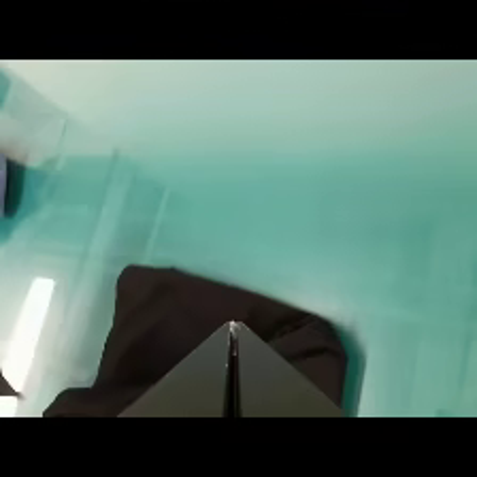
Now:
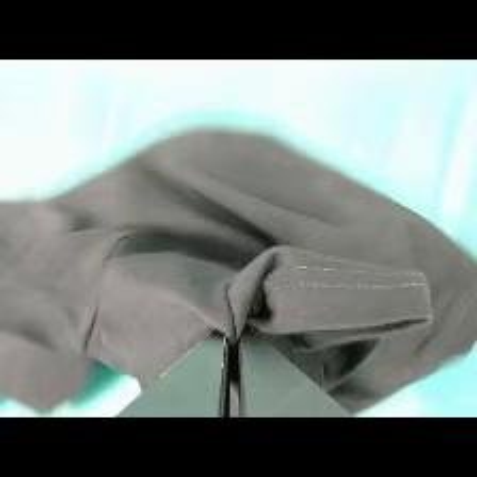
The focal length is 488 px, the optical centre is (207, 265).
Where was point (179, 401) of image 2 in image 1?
moved
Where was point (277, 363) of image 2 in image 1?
on the gripper
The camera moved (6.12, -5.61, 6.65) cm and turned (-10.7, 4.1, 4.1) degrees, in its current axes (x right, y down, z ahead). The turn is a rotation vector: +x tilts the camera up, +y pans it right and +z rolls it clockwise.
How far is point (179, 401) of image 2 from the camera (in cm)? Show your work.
In image 1: it moved, so can't triangulate
Estimated depth ≈ 11.0 cm
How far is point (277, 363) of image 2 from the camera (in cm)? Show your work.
In image 1: it moves with the camera, so can't triangulate
Estimated depth ≈ 13.2 cm
